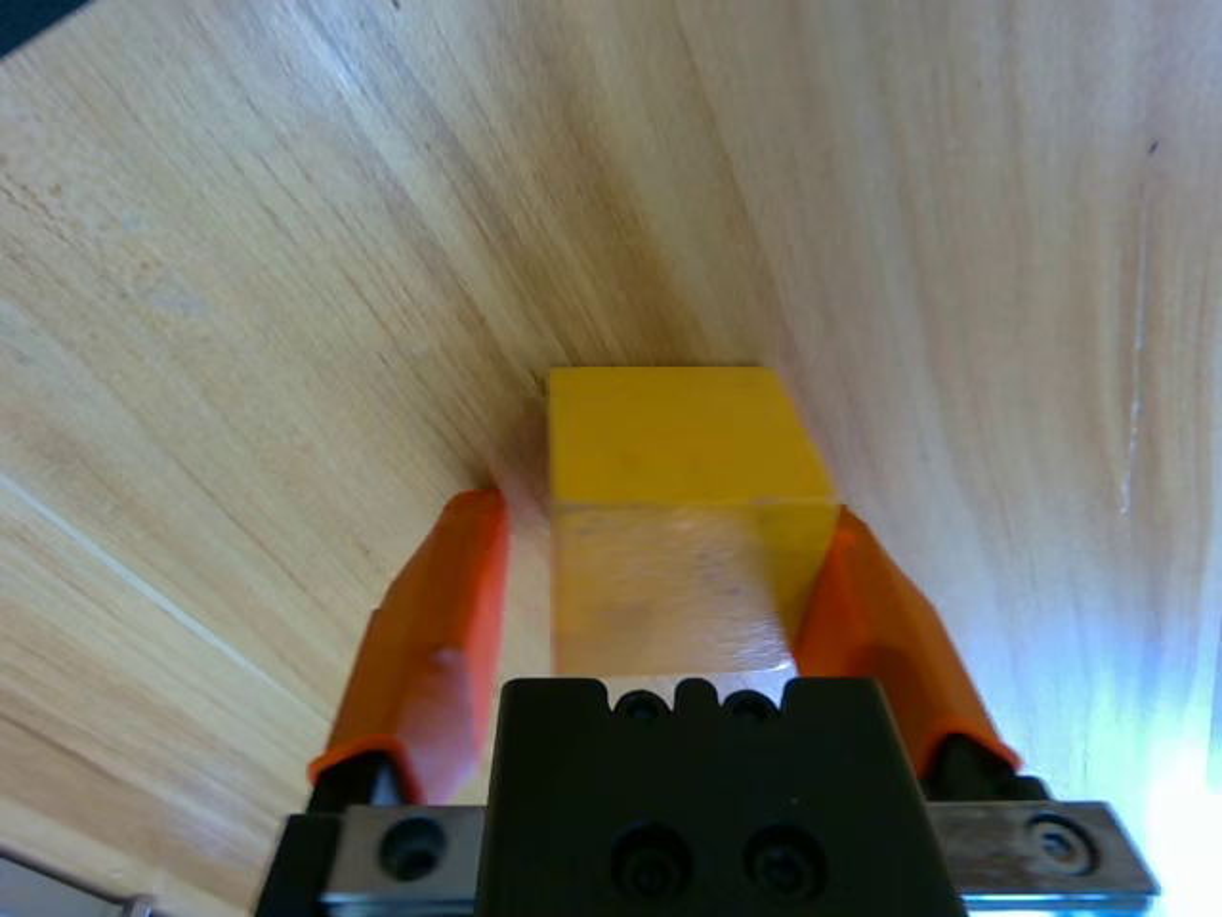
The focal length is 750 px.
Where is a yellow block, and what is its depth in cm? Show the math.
Position in the image: (694, 497)
Opposite edges: (555, 523), (834, 520)
Span in the image = sqrt((834 - 555)^2 + (523 - 520)^2) = 279 px
Actual span: about 4.0 cm
Depth = focal length * actual span / span in the image = 750 * 4.0 / 279 = 10.8 cm
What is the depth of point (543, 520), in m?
0.153
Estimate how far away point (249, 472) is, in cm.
14.0
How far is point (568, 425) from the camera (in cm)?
11.6
